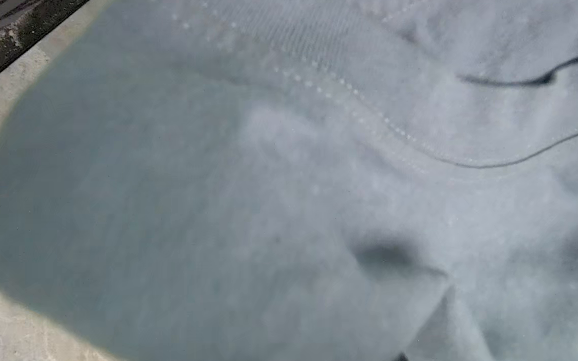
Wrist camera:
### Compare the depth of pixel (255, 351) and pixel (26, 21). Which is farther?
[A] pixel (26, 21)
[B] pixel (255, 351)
[A] pixel (26, 21)

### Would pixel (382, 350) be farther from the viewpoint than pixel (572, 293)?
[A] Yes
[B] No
[B] No

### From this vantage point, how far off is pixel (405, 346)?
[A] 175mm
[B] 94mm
[B] 94mm

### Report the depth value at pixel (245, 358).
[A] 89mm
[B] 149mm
[A] 89mm

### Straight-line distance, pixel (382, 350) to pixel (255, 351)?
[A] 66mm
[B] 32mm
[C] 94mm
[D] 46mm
[B] 32mm

